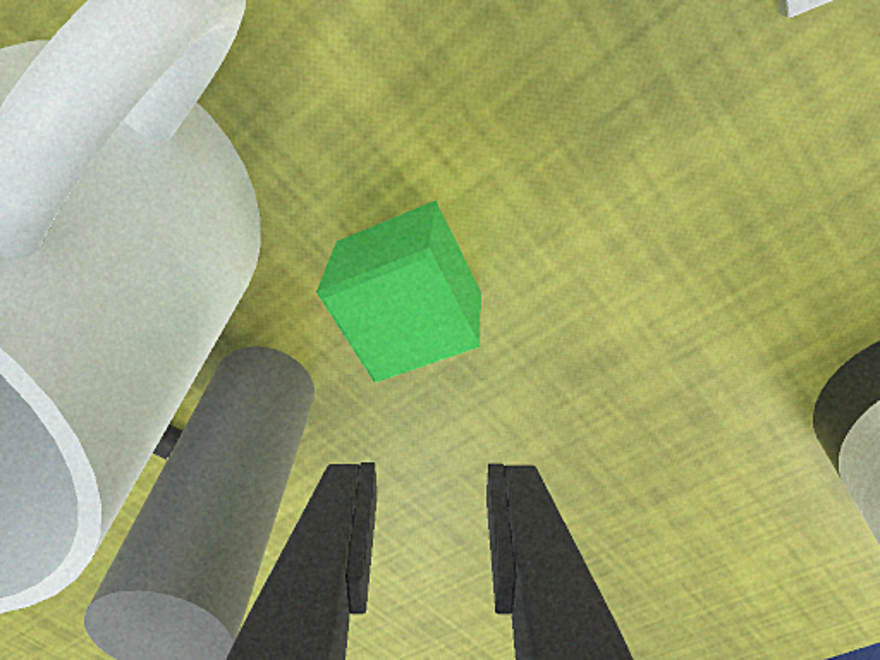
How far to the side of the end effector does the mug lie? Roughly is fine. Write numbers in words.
Two inches to the left.
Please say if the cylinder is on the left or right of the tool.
Left.
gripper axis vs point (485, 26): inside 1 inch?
No.
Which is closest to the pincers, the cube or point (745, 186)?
The cube.
